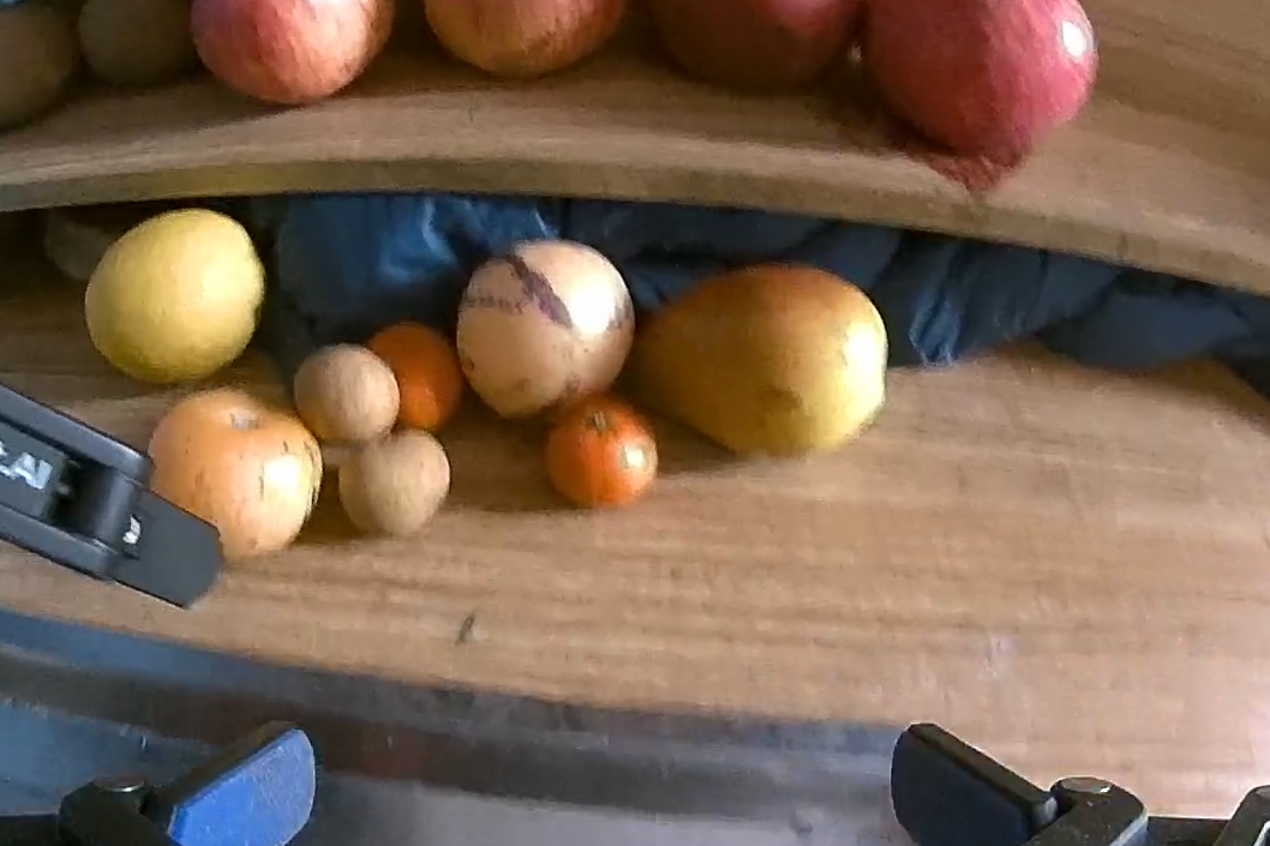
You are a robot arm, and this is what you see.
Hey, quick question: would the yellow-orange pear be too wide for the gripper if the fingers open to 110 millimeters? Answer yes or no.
no

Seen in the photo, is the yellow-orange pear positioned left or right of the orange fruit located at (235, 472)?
right

